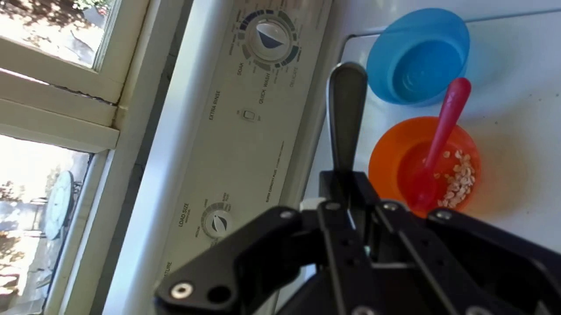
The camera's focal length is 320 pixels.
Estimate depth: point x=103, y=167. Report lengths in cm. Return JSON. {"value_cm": 57.8}
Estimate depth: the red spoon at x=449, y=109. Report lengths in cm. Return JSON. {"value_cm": 32.8}
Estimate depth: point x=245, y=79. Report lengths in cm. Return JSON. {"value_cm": 47.4}
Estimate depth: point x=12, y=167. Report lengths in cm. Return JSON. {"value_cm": 55.3}
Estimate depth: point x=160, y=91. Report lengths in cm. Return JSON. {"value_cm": 59.7}
